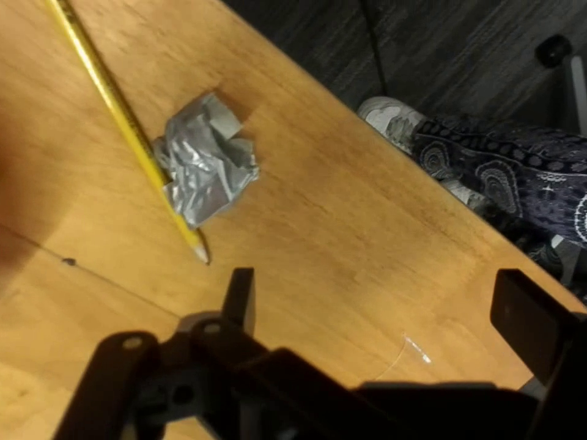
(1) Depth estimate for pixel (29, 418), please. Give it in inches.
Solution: 10in
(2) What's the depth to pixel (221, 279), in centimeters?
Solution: 24cm
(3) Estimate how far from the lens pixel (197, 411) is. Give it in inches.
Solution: 5in
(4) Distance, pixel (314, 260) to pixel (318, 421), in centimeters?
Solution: 17cm
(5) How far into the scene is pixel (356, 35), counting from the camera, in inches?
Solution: 43in
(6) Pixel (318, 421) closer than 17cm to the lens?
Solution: Yes
